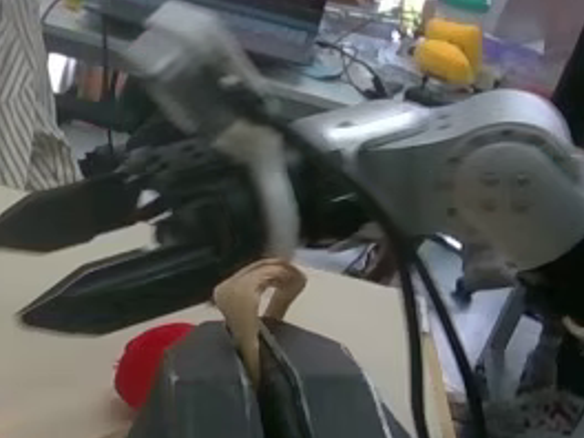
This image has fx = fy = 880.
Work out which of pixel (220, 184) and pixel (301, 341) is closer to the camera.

pixel (301, 341)

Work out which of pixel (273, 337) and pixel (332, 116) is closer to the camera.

pixel (273, 337)

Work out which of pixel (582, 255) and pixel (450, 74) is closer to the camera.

pixel (582, 255)

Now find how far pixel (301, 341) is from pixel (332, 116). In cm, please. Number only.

29.8

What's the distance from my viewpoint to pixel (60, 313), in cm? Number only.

31.6

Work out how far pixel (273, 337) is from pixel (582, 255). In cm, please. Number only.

31.4

